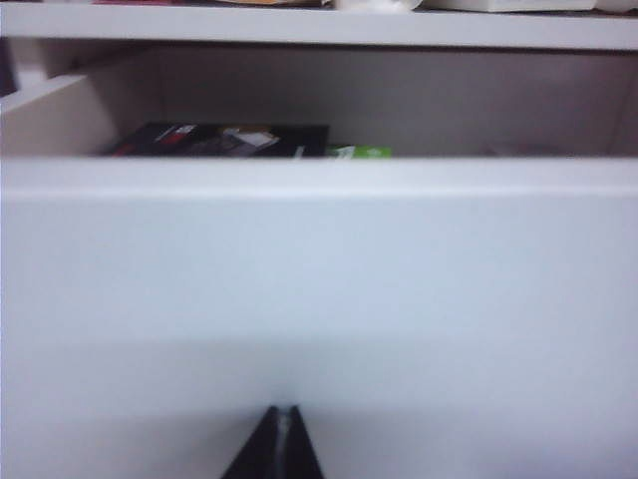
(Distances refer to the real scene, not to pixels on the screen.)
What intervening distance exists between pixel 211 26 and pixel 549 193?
0.24m

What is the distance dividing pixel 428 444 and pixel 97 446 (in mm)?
75

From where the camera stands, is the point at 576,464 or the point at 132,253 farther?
the point at 576,464

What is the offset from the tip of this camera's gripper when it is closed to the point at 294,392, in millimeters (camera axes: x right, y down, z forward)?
(2, -5, 2)

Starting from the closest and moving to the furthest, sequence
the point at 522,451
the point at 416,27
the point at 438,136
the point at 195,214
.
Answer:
the point at 195,214, the point at 522,451, the point at 416,27, the point at 438,136

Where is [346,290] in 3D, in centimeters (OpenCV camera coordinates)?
(0.4, 1.0, 8.7)

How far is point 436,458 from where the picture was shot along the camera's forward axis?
0.358ft

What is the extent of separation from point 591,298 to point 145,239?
3.43 inches

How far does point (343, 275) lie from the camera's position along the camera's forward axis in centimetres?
8.5

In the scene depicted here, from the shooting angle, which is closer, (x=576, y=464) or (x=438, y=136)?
(x=576, y=464)

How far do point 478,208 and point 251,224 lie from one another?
41 mm

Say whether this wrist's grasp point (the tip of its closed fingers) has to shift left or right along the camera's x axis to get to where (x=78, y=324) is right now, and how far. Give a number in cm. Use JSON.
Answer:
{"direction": "left", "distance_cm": 3.8}

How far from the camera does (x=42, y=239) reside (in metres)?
0.08

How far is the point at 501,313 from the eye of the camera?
9.2 centimetres

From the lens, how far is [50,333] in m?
0.09

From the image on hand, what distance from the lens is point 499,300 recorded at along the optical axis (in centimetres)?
9.0

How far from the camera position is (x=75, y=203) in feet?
0.25

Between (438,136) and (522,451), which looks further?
(438,136)

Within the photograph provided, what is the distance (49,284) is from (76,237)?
11 mm

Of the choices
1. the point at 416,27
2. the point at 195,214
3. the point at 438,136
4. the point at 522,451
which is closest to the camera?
the point at 195,214

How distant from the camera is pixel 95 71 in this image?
1.027 feet

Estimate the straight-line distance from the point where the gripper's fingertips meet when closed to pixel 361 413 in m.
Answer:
0.02

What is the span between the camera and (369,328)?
9.1 centimetres

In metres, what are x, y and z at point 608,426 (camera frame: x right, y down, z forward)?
(0.068, 0.045, 0.109)

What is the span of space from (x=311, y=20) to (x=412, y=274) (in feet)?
0.76

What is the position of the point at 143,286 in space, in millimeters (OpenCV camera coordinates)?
(-34, 9, 84)
